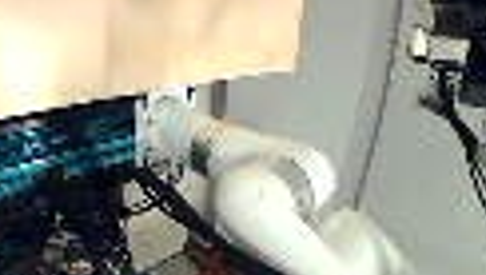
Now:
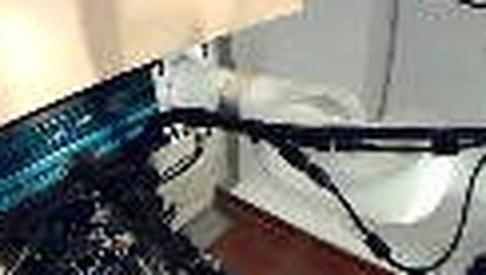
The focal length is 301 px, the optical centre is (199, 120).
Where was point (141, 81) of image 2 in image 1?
[123, 111]
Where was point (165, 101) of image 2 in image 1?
[142, 136]
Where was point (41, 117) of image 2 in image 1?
[20, 125]
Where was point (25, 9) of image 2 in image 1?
[23, 20]
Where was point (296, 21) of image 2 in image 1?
[287, 84]
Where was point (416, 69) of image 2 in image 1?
[399, 140]
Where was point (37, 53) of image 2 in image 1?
[26, 63]
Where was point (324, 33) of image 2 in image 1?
[314, 95]
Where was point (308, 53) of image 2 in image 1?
[296, 113]
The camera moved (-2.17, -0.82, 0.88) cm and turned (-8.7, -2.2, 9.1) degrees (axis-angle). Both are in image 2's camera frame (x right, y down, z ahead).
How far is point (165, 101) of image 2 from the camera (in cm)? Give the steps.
In image 1: (142, 136)
Lens distortion: small
With the camera's turn undone = (142, 136) rotated by (8.7, 2.2, -9.1) degrees = (153, 98)
Disparity in x = 153 - 165 = -12 px
Pixels from centre = 153 - 199 = -46 px
Depth = (focal length · move right - pixels from centre · move ahead) / disparity = (301 · (-2.17) - (-46) · 0.88) / (-12) = (-653.17 - (-40.48)) / (-12) = -612.69 / (-12) = 51.1 cm
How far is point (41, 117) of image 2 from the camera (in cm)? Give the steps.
In image 1: (20, 125)
Lens distortion: too large to triangulate
Depth by eye ≈ 38.3 cm
